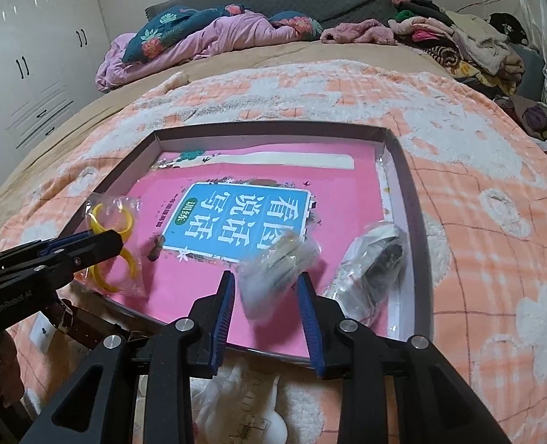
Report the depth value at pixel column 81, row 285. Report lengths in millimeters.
136

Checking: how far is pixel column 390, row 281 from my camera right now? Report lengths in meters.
0.131

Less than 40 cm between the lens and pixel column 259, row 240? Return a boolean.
True

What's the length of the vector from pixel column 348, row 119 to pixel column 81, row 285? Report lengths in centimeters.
37.2

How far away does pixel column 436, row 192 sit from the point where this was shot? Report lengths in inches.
7.8

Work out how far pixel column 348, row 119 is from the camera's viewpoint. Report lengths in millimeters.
321

